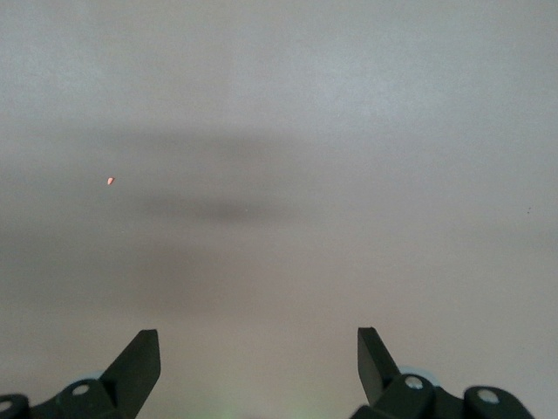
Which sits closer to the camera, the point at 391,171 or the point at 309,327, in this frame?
The point at 391,171.
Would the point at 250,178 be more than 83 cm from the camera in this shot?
No.
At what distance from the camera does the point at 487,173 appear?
51.0 cm.
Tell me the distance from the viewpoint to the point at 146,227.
56.3 cm.
